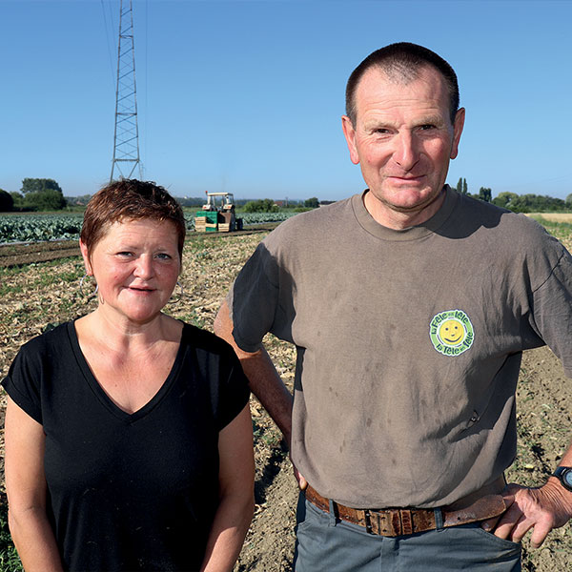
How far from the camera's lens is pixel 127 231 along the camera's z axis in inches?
79.7

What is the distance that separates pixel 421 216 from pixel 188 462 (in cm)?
129

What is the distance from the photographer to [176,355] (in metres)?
2.14

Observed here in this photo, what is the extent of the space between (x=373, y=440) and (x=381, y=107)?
1.30 m

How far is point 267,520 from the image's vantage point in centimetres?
446

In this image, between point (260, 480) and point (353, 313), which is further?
point (260, 480)

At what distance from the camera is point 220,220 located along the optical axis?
3966cm

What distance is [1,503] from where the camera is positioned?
436cm

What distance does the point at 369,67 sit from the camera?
229cm

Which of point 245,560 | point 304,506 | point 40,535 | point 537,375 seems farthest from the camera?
point 537,375

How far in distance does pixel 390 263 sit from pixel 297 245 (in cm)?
41

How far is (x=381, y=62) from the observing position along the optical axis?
2.24 metres

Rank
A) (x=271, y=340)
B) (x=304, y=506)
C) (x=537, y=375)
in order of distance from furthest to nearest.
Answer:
1. (x=271, y=340)
2. (x=537, y=375)
3. (x=304, y=506)

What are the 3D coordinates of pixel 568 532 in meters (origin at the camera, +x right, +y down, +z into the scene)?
(2.14, 1.87, 4.29)

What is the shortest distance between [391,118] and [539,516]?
5.63 feet

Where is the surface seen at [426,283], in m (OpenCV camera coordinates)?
(0.55, -0.01, 2.20)

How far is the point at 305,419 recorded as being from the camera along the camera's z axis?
2434mm

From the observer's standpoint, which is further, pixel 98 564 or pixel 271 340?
pixel 271 340

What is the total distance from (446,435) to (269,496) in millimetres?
2985

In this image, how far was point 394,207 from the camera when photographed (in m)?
2.20

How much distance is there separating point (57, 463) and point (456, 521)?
151 cm

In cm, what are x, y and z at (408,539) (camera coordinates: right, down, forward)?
(48, 99, 222)
